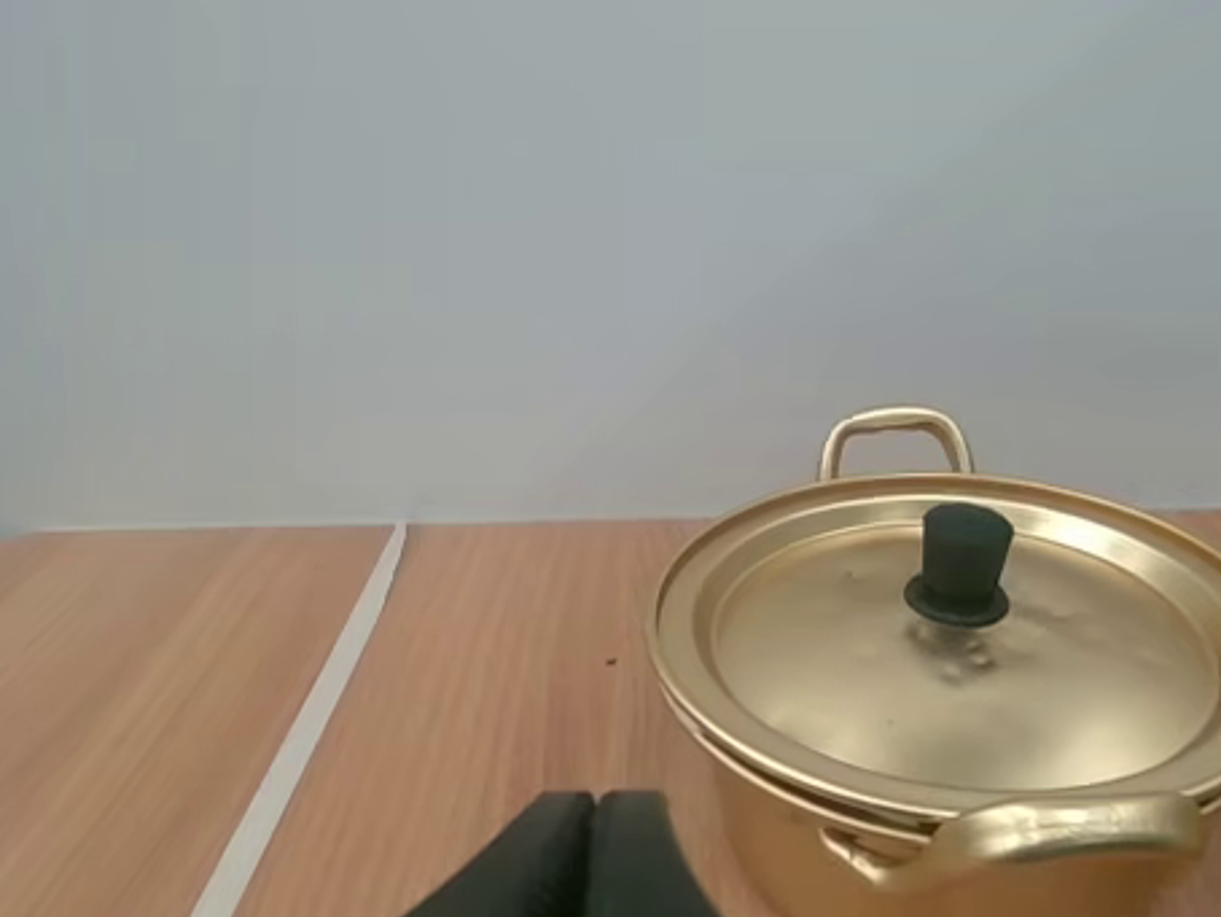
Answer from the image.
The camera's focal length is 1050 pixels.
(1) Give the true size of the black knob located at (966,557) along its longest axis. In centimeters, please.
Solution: It comes to about 3.2cm.
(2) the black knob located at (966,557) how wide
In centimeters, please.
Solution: The black knob located at (966,557): about 2.1cm.
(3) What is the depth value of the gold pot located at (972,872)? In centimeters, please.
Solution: Approximately 20.7cm.
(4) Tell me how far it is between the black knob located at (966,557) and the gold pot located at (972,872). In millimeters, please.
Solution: ~93mm
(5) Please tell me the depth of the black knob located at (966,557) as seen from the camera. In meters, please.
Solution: 0.272m, roughly.
